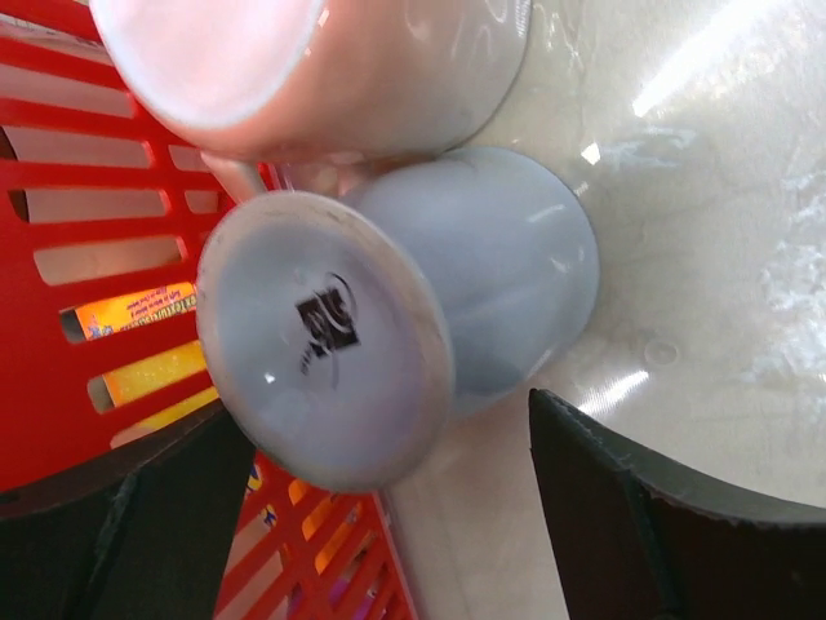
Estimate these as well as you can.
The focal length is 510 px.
* **fingertips → the red basket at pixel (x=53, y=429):** 8.3 cm
* **the mug at pixel (x=365, y=317) left-right offset relative to the gripper:** 0.3 cm left
